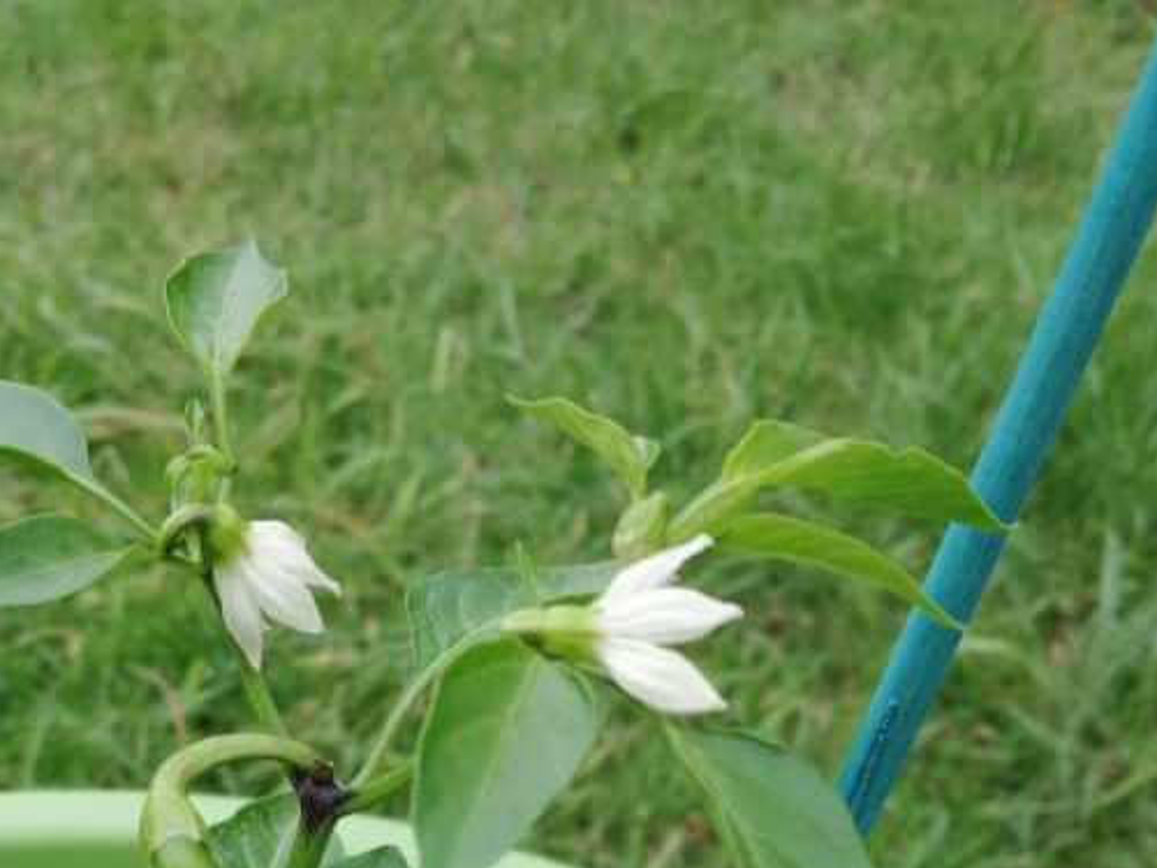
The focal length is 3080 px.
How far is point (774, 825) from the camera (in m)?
0.31
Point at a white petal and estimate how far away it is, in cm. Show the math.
Location: (658, 677)
Opposite edges: (598, 649), (725, 707)
Span in the image = √((725 - 598)² + (707 - 649)²) = 140 px
True span ≈ 1.4 cm
Depth = focal length · true span / span in the image = 3080 · 1.4 / 140 = 30.8 cm
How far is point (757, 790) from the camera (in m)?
0.31
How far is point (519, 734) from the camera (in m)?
0.30
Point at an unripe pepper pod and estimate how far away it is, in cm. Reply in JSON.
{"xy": [193, 843], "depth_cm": 33.0}
